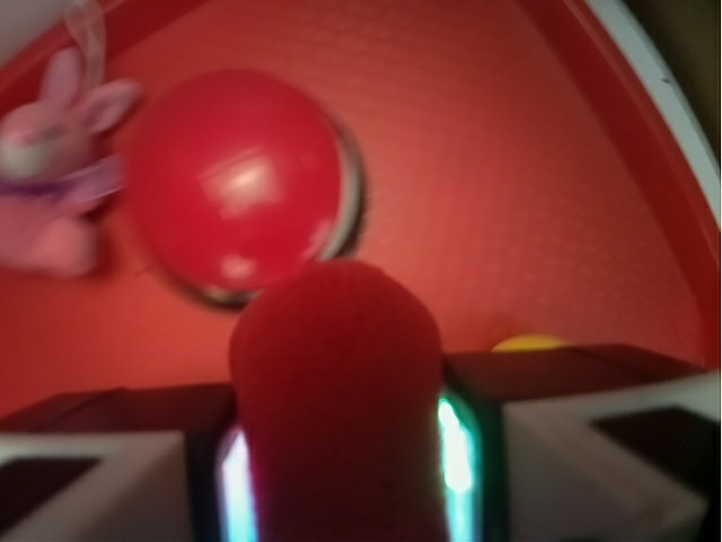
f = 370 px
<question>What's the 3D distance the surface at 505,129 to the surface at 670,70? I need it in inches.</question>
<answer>That's roughly 4.2 in.</answer>
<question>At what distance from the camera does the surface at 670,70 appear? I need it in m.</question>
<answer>Depth: 0.165 m.</answer>
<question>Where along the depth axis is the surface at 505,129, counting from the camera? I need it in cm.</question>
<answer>Around 15.3 cm.</answer>
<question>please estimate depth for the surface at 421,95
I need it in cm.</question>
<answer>Roughly 15.2 cm.</answer>
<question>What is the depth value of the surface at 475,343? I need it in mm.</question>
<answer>I'd say 150 mm.</answer>
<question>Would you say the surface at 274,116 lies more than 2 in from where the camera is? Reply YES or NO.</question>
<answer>YES</answer>
